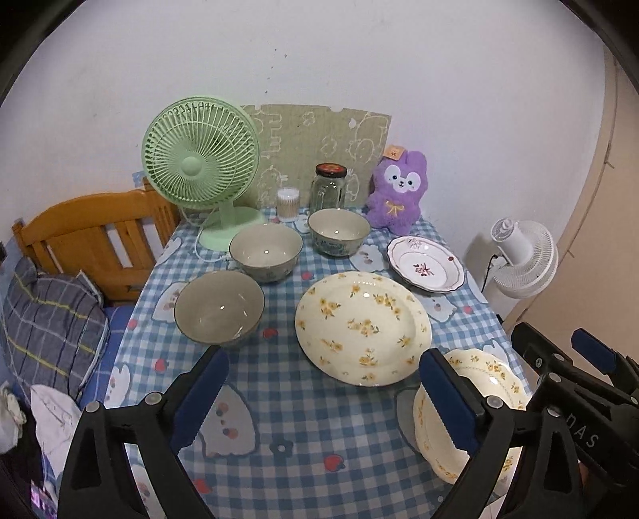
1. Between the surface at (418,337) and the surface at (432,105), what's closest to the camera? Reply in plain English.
It looks like the surface at (418,337) is nearer.
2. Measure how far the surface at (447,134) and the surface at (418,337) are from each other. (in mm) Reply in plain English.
They're about 556 mm apart.
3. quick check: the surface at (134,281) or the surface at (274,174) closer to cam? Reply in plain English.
The surface at (274,174).
